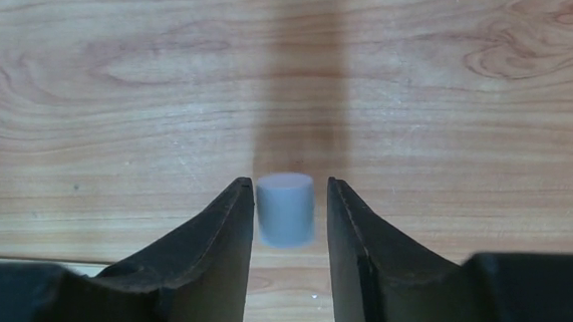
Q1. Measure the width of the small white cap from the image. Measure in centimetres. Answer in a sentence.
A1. The real width of the small white cap is roughly 1.8 centimetres.

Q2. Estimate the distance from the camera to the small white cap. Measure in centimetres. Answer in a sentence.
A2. The depth at the small white cap is 13.7 centimetres.

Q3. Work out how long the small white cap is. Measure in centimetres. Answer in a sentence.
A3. The maximum extent of the small white cap is roughly 2.5 centimetres.

